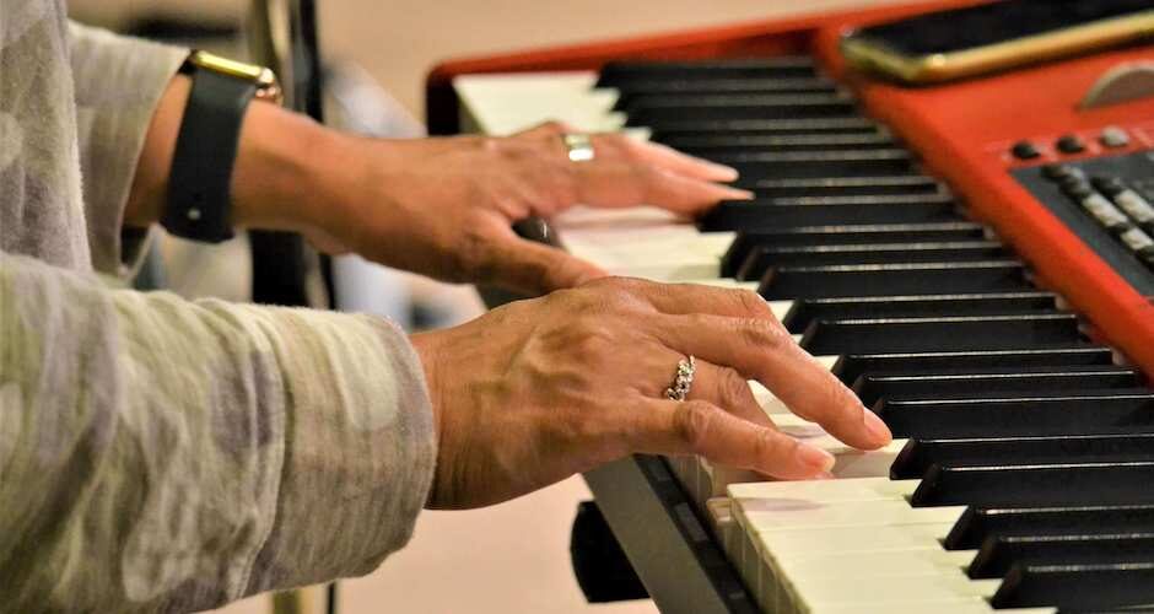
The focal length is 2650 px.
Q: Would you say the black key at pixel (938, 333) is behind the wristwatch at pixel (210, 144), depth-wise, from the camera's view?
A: No.
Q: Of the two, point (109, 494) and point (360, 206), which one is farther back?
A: point (360, 206)
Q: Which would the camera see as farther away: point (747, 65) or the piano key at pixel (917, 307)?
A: point (747, 65)
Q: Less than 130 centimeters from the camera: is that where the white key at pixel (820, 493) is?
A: Yes.
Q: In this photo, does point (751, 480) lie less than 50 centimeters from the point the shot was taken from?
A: No.
